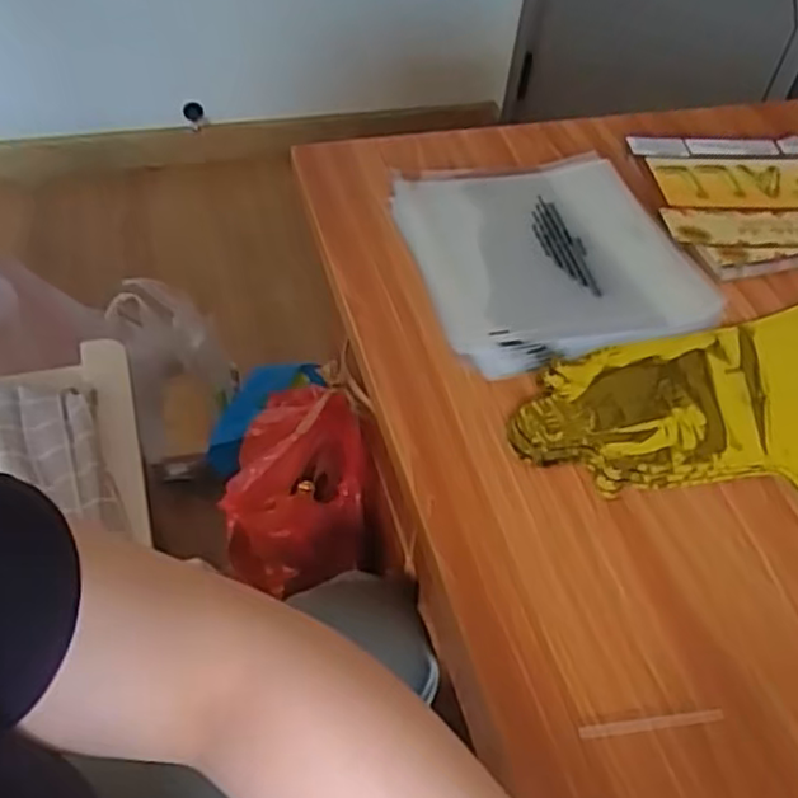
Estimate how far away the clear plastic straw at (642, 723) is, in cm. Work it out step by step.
Edge pixels: (578, 733), (724, 714)
True span ≈ 7.8 cm
Span in the image = √((724 − 578)² + (733 − 714)²) = 147 px
Focal length ≈ 830 px
Distance = focal length × true span ÷ span in the image = 830 × 7.8 ÷ 147 = 44.0 cm
